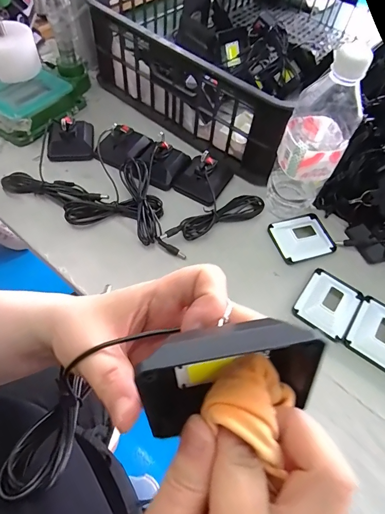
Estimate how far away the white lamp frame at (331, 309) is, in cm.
42.5
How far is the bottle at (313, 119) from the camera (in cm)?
41.6
